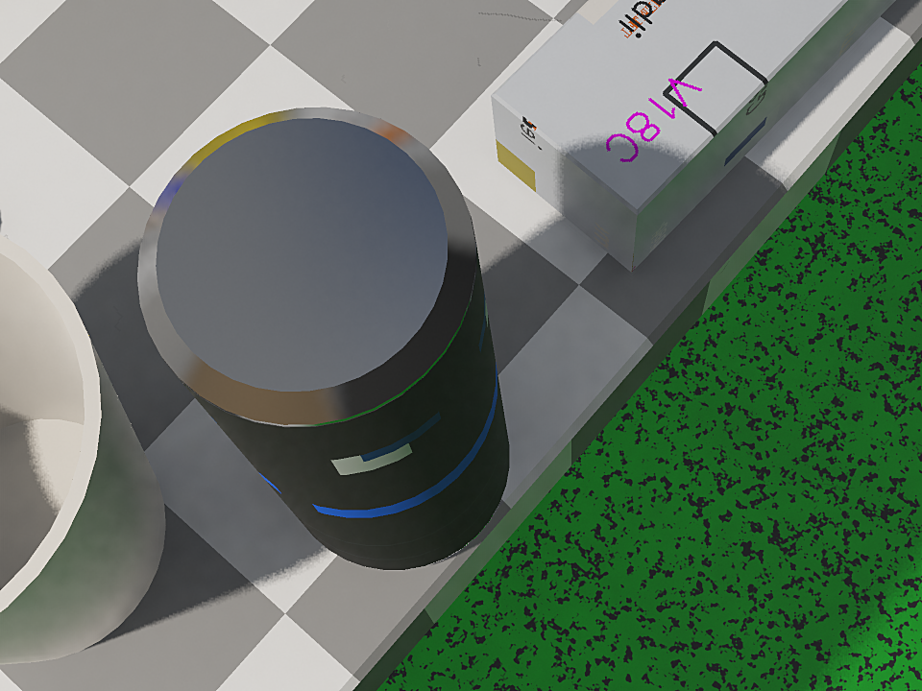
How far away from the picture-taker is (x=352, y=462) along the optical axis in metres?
0.245

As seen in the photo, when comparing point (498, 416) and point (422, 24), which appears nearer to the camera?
point (498, 416)

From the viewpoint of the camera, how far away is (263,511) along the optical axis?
13.86 inches

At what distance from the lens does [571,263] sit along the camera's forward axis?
1.202 ft

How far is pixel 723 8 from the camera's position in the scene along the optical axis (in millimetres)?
344

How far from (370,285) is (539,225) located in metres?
0.151

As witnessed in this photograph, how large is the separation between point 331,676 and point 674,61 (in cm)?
16.1

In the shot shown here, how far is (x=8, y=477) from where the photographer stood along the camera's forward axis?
355 mm

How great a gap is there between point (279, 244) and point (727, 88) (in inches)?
5.82

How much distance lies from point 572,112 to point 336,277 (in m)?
0.129

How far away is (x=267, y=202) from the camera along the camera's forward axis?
230 millimetres

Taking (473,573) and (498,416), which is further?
(473,573)

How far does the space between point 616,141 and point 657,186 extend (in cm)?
1.4

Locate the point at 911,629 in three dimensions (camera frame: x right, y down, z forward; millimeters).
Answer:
(322, 203, 1062)

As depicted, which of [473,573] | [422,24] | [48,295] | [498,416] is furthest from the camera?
[422,24]

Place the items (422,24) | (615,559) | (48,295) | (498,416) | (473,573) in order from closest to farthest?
(48,295) < (498,416) < (473,573) < (422,24) < (615,559)

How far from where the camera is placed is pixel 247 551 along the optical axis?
1.146ft

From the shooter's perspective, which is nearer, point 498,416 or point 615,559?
point 498,416

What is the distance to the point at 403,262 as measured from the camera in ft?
0.738

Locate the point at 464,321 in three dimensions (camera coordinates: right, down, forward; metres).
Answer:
(0.001, -0.004, 0.227)

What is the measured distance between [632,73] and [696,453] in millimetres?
798

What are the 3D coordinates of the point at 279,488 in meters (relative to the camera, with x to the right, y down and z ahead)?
(-0.034, 0.027, 0.280)

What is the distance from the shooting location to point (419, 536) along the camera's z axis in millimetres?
310
